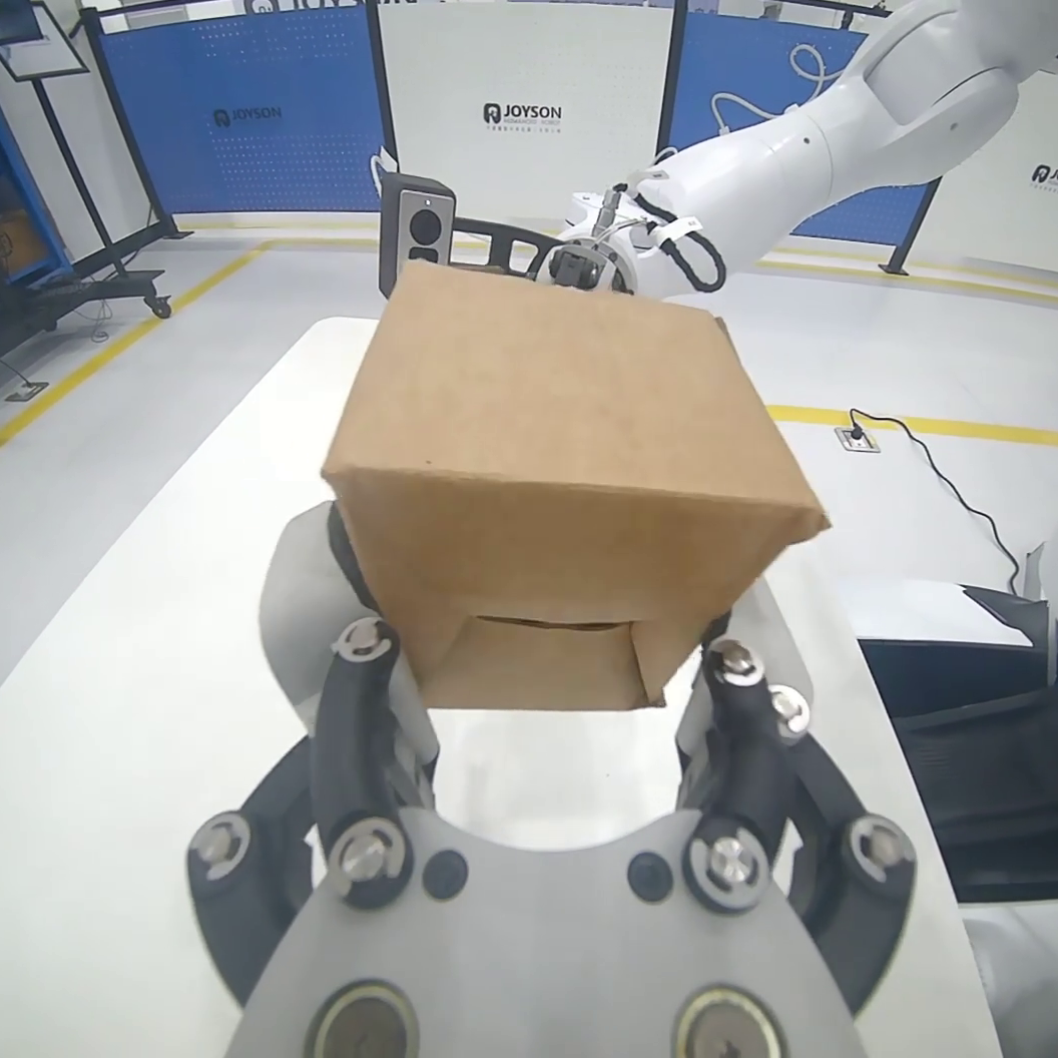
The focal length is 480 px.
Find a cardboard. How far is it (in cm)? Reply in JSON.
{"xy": [561, 479], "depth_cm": 7.1}
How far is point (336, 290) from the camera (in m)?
2.28
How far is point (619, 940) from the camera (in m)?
0.05
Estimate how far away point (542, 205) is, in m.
2.70
